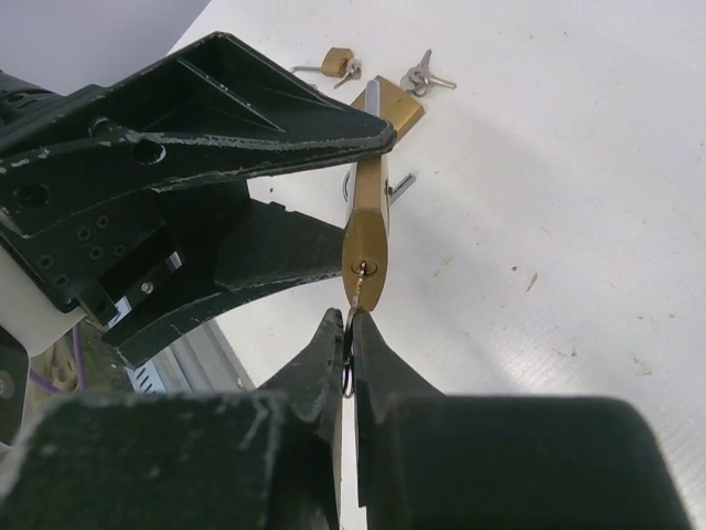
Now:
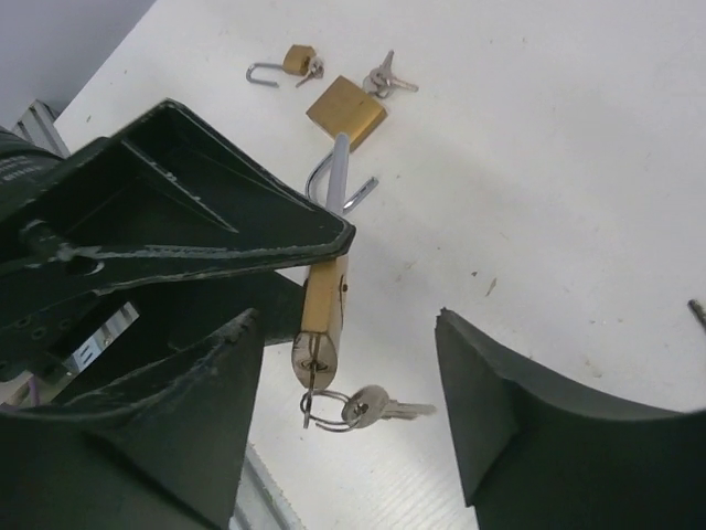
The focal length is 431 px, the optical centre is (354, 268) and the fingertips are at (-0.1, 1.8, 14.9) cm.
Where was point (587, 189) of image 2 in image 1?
[634, 181]
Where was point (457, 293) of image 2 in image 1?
[496, 288]
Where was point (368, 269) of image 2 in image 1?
[406, 264]
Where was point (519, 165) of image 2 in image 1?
[560, 157]
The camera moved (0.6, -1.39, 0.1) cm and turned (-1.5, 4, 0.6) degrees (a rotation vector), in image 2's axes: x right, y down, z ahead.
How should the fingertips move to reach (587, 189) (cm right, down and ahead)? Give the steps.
In image 1: (634, 181)
Lens distortion: small
Corrected for the turn = (634, 181) rotated by (1.5, -4, -0.6) degrees = (593, 170)
Shift in y = 170 - 189 = -19 px
Pixels from centre = 170 - 268 = -98 px
Depth = (focal length * move down - pixels from centre * move ahead) / shift = (431 * (-1.39) - (-98) * 0.1) / (-19) = (-599.09 - (-9.8)) / (-19) = -589.29 / (-19) = 31.0 cm
Right of the camera = (x - centre x) * depth / focal length = (587 - 354) * 31.0 / 431 = 16.8 cm
Down from the camera = (y - centre y) * depth / focal length = (189 - 268) * 31.0 / 431 = -5.7 cm
From the fingertips = (right, down, depth) - fingertips = (16.8, -5.7, 31.0) - (-0.1, 1.8, 14.9) = (16.9, -7.5, 16.1) cm
Between the fingers? no
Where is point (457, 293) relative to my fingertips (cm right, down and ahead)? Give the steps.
In image 1: (496, 288)
Lens distortion: small
Corrected for the turn = (496, 288) rotated by (1.5, -4, -0.6) degrees = (463, 275)
Shift in y = 275 - 293 = -18 px
Pixels from centre = 275 - 268 = 7 px
Depth = (focal length * move down - pixels from centre * move ahead) / shift = (431 * (-1.39) - 7 * 0.1) / (-18) = (-599.09 - 0.7) / (-18) = -599.79 / (-18) = 33.3 cm
Right of the camera = (x - centre x) * depth / focal length = (457 - 354) * 33.3 / 431 = 8.0 cm
Down from the camera = (y - centre y) * depth / focal length = (293 - 268) * 33.3 / 431 = 1.9 cm
From the fingertips = (right, down, depth) - fingertips = (8.0, 1.9, 33.3) - (-0.1, 1.8, 14.9) = (8.1, 0.1, 18.4) cm
Between the fingers? no
